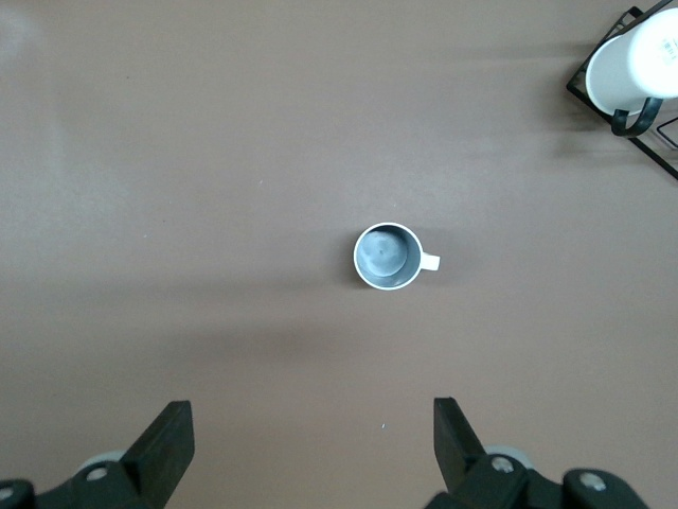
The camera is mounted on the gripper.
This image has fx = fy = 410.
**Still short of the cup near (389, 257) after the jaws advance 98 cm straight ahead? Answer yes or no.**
no

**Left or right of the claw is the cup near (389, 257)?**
right

